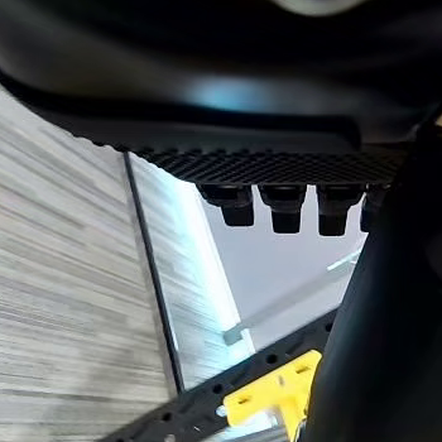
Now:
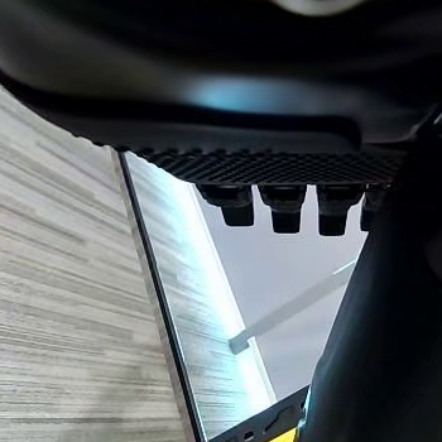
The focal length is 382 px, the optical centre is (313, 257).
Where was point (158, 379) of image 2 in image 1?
[150, 364]
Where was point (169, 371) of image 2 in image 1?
[162, 358]
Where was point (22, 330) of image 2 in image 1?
[16, 305]
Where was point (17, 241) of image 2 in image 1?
[15, 221]
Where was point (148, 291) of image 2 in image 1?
[144, 278]
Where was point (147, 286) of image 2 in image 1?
[143, 273]
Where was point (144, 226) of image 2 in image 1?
[143, 216]
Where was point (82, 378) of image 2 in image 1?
[74, 356]
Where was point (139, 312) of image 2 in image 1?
[134, 298]
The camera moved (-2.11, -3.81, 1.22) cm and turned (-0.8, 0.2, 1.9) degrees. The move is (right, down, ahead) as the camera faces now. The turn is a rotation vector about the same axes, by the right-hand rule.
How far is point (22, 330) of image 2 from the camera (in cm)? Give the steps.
In image 1: (16, 305)
Lens distortion: small
Without the rotation = (16, 305) rotated by (0.8, -0.2, -1.9) degrees = (16, 310)
Disparity in y = 310 - 330 = -20 px
Pixels from centre = 310 - 257 = 53 px
Depth = (focal length × move down - pixels from centre × move ahead) / disparity = (382 × (-3.81) - 53 × 1.22) / (-20) = (-1455.42 - 64.66) / (-20) = -1520.08 / (-20) = 76.0 cm
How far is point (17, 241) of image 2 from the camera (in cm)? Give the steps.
In image 1: (15, 221)
Lens distortion: small
Without the rotation = (15, 221) rotated by (0.8, -0.2, -1.9) degrees = (11, 225)
Disparity in y = 225 - 241 = -16 px
Pixels from centre = 225 - 257 = -32 px
Depth = (focal length × move down - pixels from centre × move ahead) / disparity = (382 × (-3.81) - (-32) × 1.22) / (-16) = (-1455.42 - (-39.04)) / (-16) = -1416.38 / (-16) = 88.5 cm
